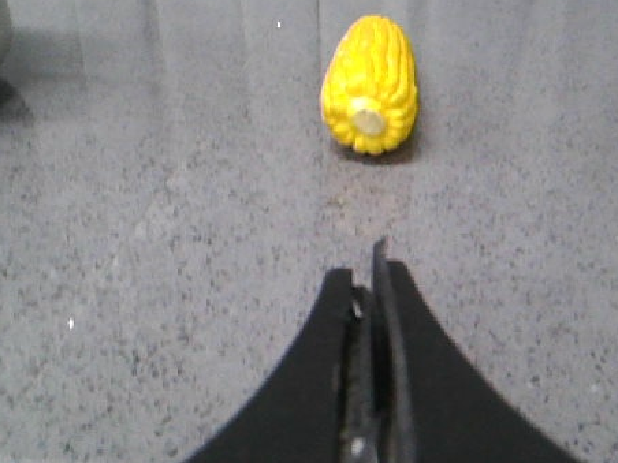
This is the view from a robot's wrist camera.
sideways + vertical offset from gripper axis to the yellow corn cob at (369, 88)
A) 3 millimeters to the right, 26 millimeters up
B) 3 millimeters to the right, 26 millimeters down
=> B
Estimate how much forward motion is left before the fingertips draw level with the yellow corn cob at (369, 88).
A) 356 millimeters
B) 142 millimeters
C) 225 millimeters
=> C
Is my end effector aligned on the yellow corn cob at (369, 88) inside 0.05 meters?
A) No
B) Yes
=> B
